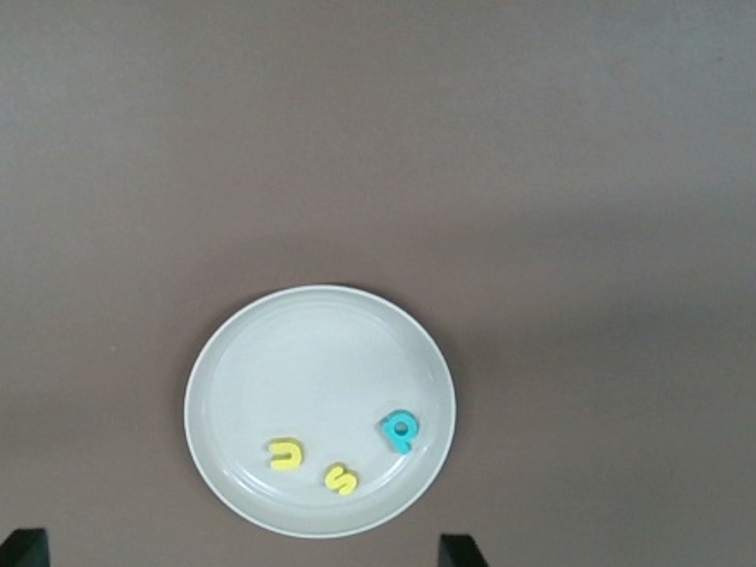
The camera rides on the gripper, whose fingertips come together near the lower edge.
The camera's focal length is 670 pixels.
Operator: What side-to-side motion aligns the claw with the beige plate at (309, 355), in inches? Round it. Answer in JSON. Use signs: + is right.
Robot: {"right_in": 1}
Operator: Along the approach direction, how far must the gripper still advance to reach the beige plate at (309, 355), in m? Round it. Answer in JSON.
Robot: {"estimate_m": 0.33}
